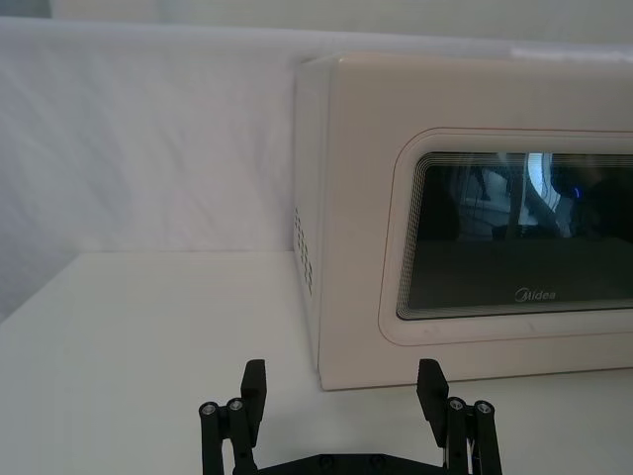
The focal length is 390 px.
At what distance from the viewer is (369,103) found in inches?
8.38

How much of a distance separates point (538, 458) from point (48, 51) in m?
0.597

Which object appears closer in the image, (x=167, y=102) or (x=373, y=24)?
(x=167, y=102)

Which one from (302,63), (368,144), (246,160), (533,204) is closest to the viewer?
(368,144)

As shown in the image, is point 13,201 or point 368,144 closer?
point 368,144

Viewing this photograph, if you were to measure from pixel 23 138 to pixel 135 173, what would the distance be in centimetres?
13.2

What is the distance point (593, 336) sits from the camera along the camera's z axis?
0.312m

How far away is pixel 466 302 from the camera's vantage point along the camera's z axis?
0.947ft

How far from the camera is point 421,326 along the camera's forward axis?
28.5cm

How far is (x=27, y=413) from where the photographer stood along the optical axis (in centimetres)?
27.5

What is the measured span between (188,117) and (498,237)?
0.383 m

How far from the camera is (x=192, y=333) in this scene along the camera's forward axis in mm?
370

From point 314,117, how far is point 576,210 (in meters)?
0.197

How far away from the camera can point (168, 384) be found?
1.004 ft

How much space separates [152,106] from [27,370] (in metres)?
0.310

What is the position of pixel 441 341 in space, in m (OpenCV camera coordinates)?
(0.090, 0.077, 0.290)

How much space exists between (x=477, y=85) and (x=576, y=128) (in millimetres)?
74

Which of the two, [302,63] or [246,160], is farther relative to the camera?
[246,160]

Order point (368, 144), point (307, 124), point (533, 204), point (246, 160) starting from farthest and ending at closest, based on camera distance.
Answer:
point (246, 160) → point (307, 124) → point (533, 204) → point (368, 144)

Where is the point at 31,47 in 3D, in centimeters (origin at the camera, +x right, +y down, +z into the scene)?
(-32.1, -21.2, 43.2)

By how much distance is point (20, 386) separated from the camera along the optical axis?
0.979 ft

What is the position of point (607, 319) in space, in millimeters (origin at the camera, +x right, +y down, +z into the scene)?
(227, 64, 307)

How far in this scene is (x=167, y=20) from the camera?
466 mm
